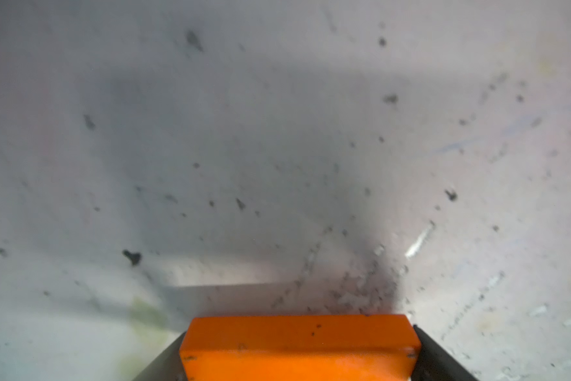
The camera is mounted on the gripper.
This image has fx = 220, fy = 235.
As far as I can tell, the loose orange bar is 7.6 centimetres from the camera.
